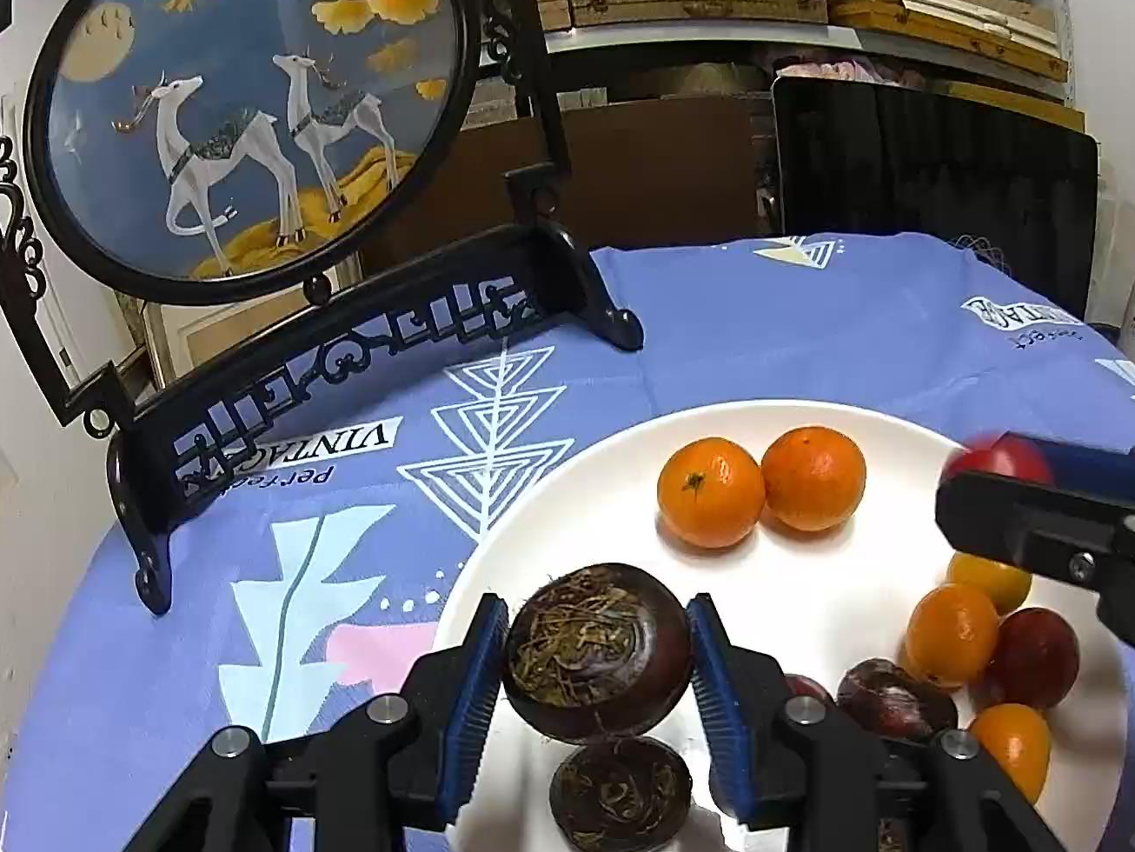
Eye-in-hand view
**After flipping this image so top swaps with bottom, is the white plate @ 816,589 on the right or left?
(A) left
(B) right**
(B)

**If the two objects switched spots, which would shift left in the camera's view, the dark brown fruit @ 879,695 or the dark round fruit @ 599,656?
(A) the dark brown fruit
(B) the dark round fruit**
(A)

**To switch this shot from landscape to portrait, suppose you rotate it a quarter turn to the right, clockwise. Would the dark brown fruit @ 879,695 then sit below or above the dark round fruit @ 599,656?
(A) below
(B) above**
(A)

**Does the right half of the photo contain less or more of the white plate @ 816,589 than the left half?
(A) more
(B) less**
(A)

